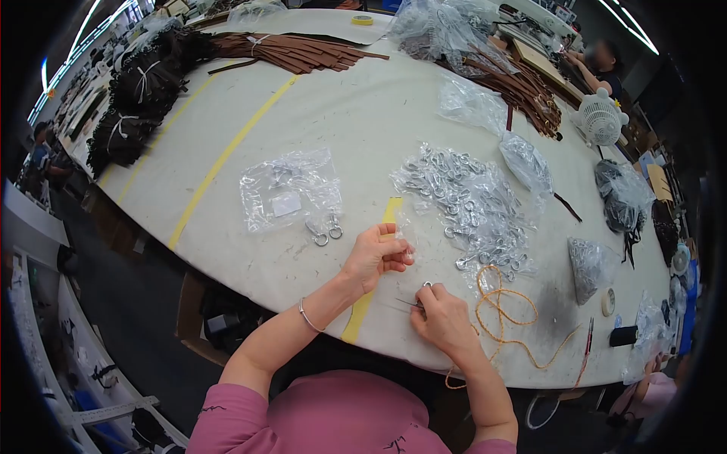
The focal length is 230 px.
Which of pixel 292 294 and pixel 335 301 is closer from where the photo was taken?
pixel 335 301

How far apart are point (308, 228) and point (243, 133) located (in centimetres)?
29.2

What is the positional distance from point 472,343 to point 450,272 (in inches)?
5.40

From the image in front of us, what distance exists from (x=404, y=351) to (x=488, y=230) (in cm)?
26.0

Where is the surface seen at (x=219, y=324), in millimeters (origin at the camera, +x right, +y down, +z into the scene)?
(-447, 299, 595)

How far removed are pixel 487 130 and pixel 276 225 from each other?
0.526m

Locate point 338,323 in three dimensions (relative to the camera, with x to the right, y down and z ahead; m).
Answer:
(-0.034, 0.144, 0.338)

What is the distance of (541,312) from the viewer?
1.180 ft

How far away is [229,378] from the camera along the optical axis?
0.690 ft

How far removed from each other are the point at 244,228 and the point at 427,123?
1.453ft

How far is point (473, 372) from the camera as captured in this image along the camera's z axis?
256 mm

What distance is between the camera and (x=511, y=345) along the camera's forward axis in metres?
0.332

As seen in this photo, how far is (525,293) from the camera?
369mm

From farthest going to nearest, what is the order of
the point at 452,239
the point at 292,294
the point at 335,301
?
the point at 452,239 > the point at 292,294 > the point at 335,301

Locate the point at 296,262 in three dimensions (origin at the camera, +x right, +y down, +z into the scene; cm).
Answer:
(-10.2, 5.1, 36.4)

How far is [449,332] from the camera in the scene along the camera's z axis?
0.272 m

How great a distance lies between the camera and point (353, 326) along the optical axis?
1.104ft

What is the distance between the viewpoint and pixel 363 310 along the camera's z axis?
344mm

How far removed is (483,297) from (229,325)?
70.0 centimetres

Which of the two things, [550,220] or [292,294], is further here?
[550,220]

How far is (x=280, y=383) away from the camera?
0.432m

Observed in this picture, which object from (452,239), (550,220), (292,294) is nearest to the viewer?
(292,294)
